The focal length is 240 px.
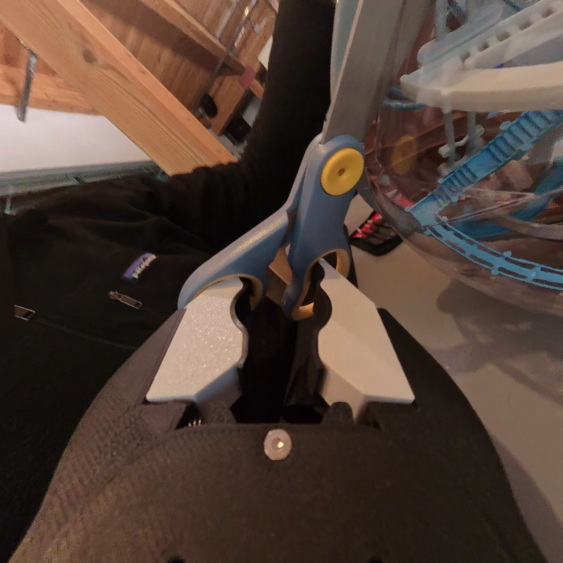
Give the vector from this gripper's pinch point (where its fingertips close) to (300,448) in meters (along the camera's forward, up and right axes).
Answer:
(-0.103, -0.050, 0.003)

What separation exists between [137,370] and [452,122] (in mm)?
125

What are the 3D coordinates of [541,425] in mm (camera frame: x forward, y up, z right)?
(108, -66, 119)

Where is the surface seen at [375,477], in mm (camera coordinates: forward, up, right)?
(45, -37, 18)

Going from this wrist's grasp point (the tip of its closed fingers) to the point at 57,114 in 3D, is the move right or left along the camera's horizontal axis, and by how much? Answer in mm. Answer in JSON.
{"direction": "left", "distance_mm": 2176}

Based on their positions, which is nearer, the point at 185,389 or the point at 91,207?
the point at 185,389

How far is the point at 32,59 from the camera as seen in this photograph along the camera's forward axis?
1.753 meters

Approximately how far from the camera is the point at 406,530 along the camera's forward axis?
0.039 m

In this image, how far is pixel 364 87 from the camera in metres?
0.083

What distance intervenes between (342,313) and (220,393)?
5.1 centimetres

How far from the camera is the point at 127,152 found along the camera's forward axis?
2.746 meters

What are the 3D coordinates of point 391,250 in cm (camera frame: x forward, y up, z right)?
(32.3, 4.3, 15.0)

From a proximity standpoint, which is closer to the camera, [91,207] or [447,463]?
[447,463]

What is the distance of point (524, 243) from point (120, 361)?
10.31 inches

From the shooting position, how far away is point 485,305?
0.552 ft

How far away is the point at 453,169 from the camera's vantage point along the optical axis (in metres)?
0.086

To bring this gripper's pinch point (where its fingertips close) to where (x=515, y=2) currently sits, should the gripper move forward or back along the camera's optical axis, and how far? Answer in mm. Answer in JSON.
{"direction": "back", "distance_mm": 96}

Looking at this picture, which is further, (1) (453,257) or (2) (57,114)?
(2) (57,114)

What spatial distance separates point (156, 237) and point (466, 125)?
0.320m

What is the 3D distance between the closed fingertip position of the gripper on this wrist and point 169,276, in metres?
0.176

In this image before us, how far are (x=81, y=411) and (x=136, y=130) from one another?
0.962 meters

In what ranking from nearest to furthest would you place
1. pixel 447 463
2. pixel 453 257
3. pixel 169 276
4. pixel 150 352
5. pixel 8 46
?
pixel 447 463
pixel 150 352
pixel 453 257
pixel 169 276
pixel 8 46

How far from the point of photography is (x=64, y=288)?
0.222 m

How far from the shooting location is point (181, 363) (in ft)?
0.232

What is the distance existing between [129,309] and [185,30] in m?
4.050

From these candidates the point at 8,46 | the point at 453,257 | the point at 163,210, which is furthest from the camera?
the point at 8,46

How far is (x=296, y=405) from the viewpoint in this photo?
21.7 centimetres
